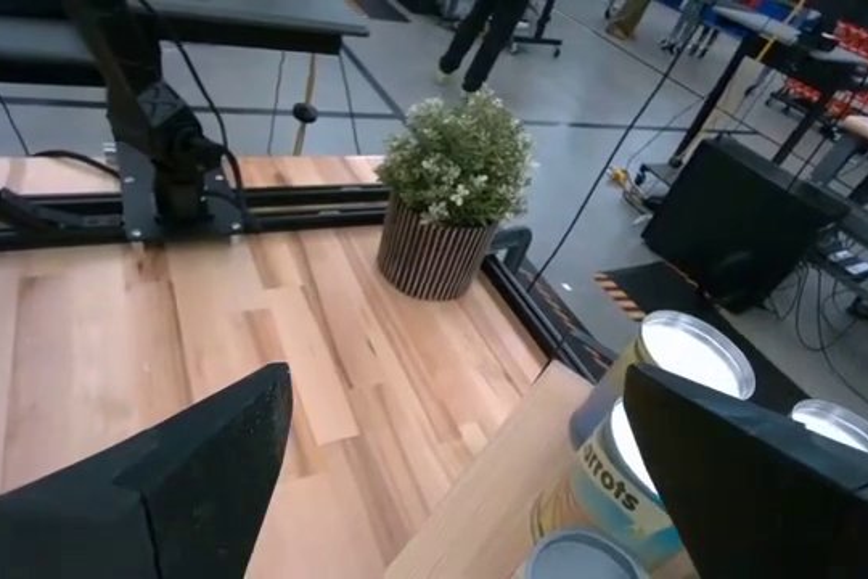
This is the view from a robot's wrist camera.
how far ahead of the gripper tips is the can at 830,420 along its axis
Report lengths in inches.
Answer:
The can at 830,420 is 5.7 in ahead.
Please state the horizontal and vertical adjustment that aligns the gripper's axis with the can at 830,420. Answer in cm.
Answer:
Go 21.7 cm right and 11.0 cm down.
